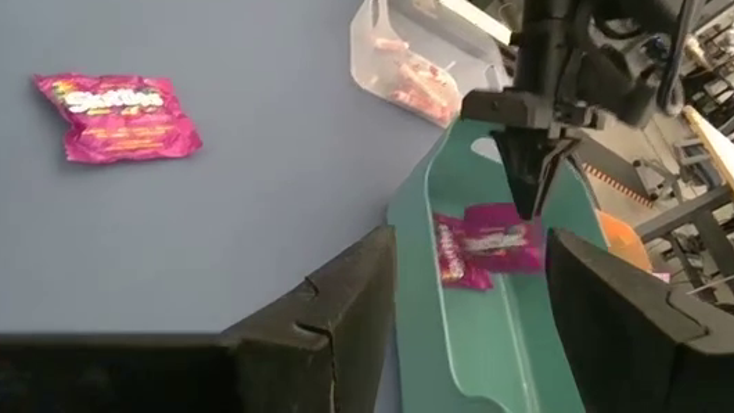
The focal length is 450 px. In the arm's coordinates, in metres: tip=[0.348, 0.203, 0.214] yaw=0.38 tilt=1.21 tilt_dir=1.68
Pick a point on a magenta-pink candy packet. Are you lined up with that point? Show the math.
Magenta-pink candy packet: pixel (121, 108)
Spot straight below the gripper: below the image
Offset right in the image ≈ -0.124 m
Offset up in the image ≈ 0.168 m
Image right, in the arm's axes = (cos(yaw), sin(yaw)) = (cos(0.38), sin(0.38)) = (0.929, 0.371)
Image up, in the arm's axes = (-sin(yaw), cos(yaw)) = (-0.371, 0.929)
Move = offset right · image right + offset up · image up = -0.124 · (0.929, 0.371) + 0.168 · (-0.371, 0.929) = (-0.178, 0.110) m
Target = tip + move = (0.348, 0.203) + (-0.178, 0.110) = (0.170, 0.313) m
Distance to move = √((-0.178)² + 0.110²) = 0.209 m
Lined up (within 0.02 m)? 0.209 ≥ 0.02, so no
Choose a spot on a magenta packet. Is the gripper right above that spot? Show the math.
Magenta packet: pixel (463, 275)
Spot straight below the gripper: below the image
Offset right in the image ≈ 0.182 m
Offset up in the image ≈ 0.159 m
Image right, in the arm's axes = (cos(yaw), sin(yaw)) = (cos(0.38), sin(0.38)) = (0.929, 0.371)
Image up, in the arm's axes = (-sin(yaw), cos(yaw)) = (-0.371, 0.929)
Move = offset right · image right + offset up · image up = 0.182 · (0.929, 0.371) + 0.159 · (-0.371, 0.929) = (0.110, 0.215) m
Target = tip + move = (0.348, 0.203) + (0.110, 0.215) = (0.458, 0.418) m
Distance to move = √(0.110² + 0.215²) = 0.242 m
Lined up (within 0.02 m)? 0.242 ≥ 0.02, so no
